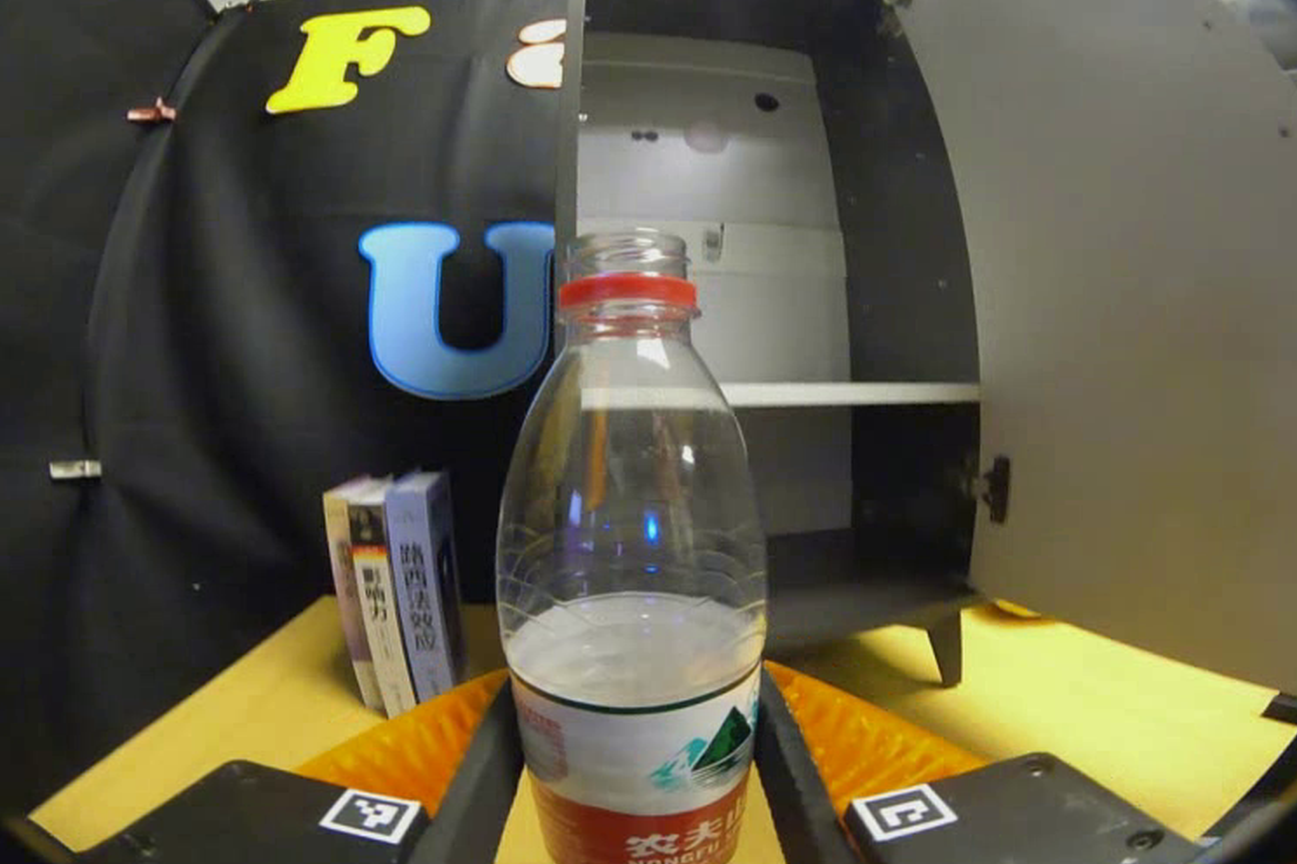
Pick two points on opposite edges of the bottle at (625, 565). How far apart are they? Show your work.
True size ≈ 5.5 cm
Edges: (498, 573), (767, 557)
Size in pixels = √((767 - 498)² + (573 - 557)²) = 269 px
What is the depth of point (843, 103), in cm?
62.6
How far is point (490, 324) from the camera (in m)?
0.79
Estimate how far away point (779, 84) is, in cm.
69.5
